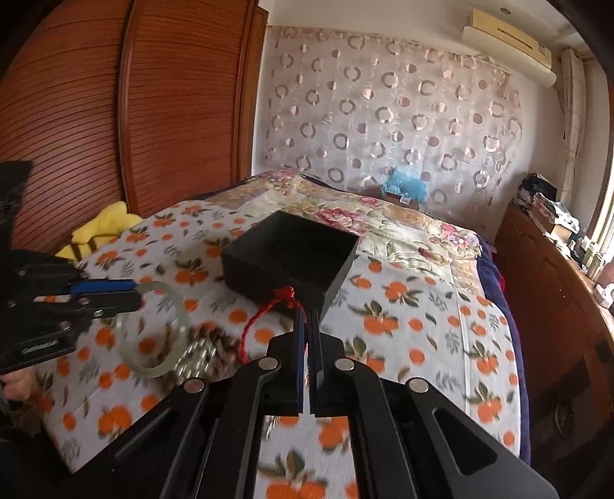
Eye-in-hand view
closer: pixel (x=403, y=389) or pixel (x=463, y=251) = pixel (x=403, y=389)
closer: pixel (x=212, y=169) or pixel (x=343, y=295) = pixel (x=343, y=295)
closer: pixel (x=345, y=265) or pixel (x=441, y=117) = pixel (x=345, y=265)
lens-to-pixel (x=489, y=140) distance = 1291 mm
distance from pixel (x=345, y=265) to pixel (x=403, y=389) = 213 mm
